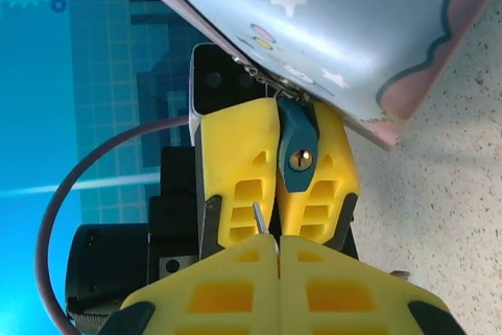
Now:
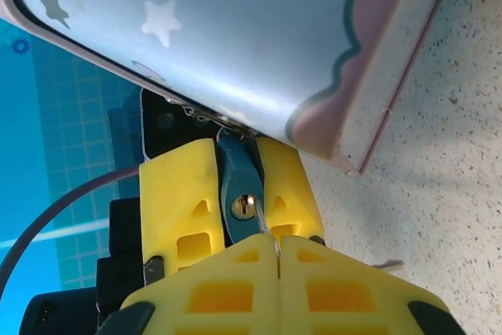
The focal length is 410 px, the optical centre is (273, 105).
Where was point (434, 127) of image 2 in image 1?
[458, 106]
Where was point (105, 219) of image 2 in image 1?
[127, 176]
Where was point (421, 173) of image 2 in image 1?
[440, 149]
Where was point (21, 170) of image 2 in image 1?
[52, 123]
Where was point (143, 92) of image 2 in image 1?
[199, 47]
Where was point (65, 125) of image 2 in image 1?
[95, 84]
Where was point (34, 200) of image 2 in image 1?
[62, 152]
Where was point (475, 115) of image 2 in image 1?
[499, 95]
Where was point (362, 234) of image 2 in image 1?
[375, 207]
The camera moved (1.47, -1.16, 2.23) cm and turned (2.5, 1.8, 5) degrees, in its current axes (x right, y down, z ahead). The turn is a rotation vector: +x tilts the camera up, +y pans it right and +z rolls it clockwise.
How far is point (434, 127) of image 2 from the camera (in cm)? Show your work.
In image 1: (458, 106)
Lens distortion: small
With the camera's turn undone = (458, 106) rotated by (-2.5, -1.8, -5) degrees = (443, 108)
Parallax in y = 108 - 127 = -19 px
Pixels from centre = 108 - 105 = 3 px
Depth = (focal length × move down - pixels from centre × move ahead) / parallax = (410 × (-1.16) - 3 × 2.23) / (-19) = (-475.6 - 6.69) / (-19) = -482.29 / (-19) = 25.4 cm
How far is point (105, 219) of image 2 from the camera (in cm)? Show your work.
In image 1: (127, 176)
Lens distortion: small
With the camera's turn undone = (127, 176) rotated by (-2.5, -1.8, -5) degrees = (119, 209)
Parallax in x = 119 - 105 = 14 px
Pixels from centre = 119 - 273 = -154 px
Depth = (focal length × move right - pixels from centre × move ahead) / parallax = (410 × 1.47 - (-154) × 2.23) / 14 = (602.7 - (-343.42)) / 14 = 946.12 / 14 = 67.6 cm
